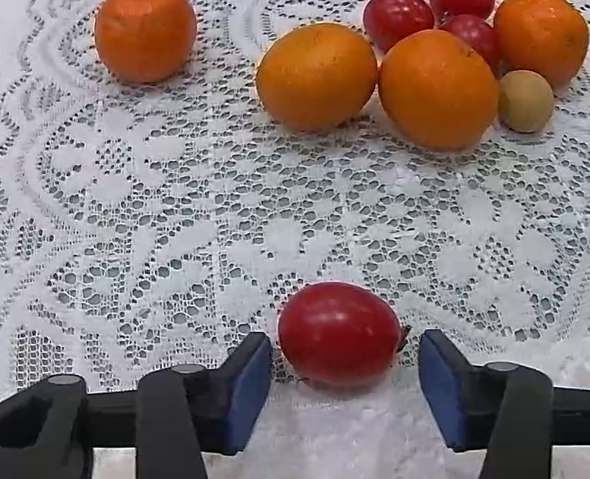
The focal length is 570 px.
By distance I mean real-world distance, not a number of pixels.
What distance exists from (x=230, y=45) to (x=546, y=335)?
18.3 cm

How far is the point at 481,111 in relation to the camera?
0.652ft

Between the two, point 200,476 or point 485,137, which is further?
point 485,137

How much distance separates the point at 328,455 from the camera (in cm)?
16.1

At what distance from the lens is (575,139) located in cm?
23.1

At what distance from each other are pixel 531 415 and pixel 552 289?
0.121 metres

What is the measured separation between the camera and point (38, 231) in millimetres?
194

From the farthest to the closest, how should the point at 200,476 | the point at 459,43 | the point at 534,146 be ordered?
the point at 534,146 > the point at 459,43 > the point at 200,476

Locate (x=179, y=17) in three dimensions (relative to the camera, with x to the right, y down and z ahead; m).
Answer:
(-0.048, -0.089, 0.215)

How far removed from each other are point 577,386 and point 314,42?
15.5 cm

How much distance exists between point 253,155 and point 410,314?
86mm

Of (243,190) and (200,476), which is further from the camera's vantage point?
(243,190)

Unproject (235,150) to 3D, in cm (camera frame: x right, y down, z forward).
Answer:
(-2.4, -3.4, 21.8)

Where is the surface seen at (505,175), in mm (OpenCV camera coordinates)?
(85, -26, 218)

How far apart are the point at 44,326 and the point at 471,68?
17.7cm

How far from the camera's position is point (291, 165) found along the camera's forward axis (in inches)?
8.45

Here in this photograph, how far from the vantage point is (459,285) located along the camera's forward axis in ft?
0.627

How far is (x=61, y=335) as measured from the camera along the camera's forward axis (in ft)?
0.574

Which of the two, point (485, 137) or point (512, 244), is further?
point (485, 137)

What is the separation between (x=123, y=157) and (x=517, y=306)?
157 mm

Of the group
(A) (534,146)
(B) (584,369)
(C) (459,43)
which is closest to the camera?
(B) (584,369)

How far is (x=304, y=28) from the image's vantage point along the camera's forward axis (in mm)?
206

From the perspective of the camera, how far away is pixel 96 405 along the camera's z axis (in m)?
0.092
